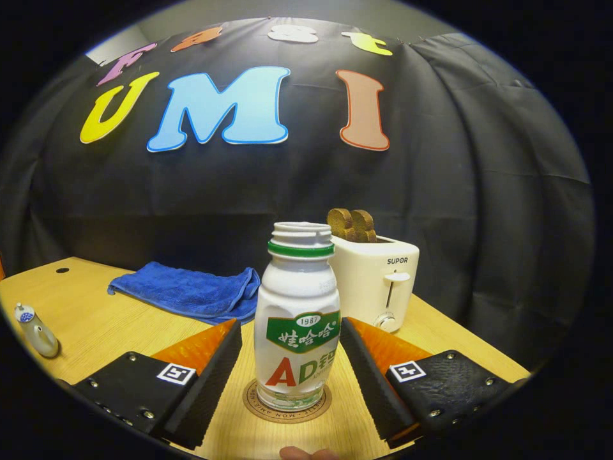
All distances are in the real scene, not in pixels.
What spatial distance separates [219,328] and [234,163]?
0.391m

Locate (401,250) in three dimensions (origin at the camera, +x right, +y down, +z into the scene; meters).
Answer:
(0.125, 0.030, 0.246)

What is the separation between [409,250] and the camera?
9.92 inches

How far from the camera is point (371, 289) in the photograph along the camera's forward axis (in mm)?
243

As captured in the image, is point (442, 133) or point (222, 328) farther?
point (442, 133)

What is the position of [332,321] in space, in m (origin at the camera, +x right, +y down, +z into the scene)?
(0.016, 0.059, 0.106)

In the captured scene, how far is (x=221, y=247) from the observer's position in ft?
1.448

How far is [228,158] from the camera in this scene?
0.402 meters

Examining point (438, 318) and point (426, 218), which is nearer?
point (438, 318)

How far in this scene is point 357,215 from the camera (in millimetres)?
333

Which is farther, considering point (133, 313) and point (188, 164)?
point (188, 164)

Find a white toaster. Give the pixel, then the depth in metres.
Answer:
(377, 281), 0.241 metres

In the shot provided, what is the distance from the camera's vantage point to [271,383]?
0.105 m

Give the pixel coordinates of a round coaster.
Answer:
(288, 416)

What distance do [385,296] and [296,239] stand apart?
8.08 inches

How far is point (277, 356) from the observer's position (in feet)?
0.326

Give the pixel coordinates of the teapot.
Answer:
[34,332]

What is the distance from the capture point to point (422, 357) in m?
0.076

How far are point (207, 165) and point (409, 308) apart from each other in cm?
57.5

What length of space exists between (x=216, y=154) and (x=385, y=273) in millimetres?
421
